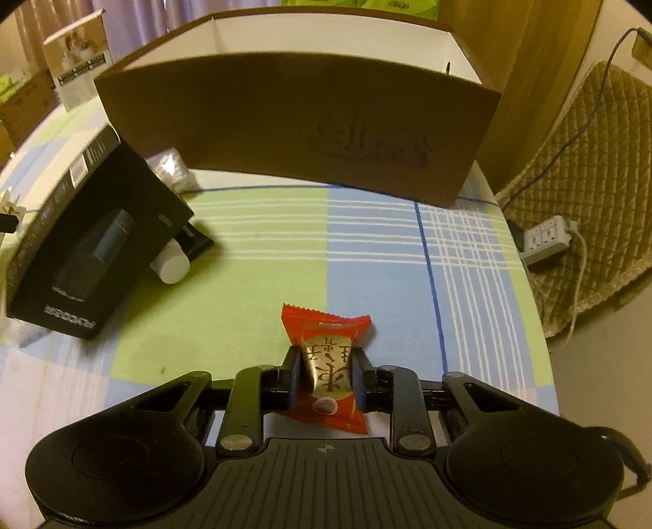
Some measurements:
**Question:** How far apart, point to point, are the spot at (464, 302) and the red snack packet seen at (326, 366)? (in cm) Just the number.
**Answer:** 12.5

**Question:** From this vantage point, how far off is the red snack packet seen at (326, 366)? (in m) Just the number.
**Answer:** 0.127

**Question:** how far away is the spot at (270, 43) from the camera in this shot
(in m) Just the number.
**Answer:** 0.331

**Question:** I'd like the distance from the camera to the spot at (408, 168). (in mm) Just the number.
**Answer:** 219

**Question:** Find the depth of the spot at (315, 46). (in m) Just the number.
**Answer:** 0.329

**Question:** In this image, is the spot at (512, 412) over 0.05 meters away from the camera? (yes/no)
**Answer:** Yes

